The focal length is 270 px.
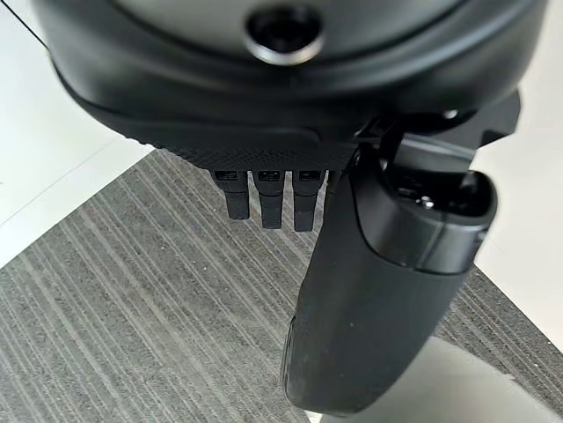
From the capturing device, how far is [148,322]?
0.541 metres

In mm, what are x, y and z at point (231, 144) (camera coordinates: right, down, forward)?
(-15, -18, 65)

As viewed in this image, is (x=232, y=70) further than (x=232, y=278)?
No

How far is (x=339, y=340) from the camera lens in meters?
0.071

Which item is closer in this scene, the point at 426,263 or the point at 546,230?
the point at 426,263

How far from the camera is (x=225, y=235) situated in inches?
22.93

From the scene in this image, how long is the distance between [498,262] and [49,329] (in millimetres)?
884

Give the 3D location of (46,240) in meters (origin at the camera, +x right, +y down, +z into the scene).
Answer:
(-0.540, 0.043, 0.576)

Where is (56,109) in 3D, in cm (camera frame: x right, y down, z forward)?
(-38.6, -18.0, 42.9)

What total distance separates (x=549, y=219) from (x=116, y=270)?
2.470 feet

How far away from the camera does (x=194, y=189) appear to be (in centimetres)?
60.7

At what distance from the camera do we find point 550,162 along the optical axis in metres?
0.300

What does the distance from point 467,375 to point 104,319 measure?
0.635m

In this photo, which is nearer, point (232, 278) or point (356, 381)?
point (356, 381)

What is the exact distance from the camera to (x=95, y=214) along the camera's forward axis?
590 mm

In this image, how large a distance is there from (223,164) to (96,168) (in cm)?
63.2

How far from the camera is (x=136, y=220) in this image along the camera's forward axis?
58.8 centimetres

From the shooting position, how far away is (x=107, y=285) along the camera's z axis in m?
0.555

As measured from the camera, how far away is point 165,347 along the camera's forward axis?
53.1 cm

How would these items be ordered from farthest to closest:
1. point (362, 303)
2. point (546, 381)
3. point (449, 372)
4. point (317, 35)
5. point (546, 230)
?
point (546, 381), point (546, 230), point (449, 372), point (362, 303), point (317, 35)

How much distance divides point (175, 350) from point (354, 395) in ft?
1.823

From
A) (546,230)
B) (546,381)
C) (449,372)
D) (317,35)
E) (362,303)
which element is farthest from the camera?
(546,381)

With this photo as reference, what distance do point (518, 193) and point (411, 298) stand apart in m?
0.411
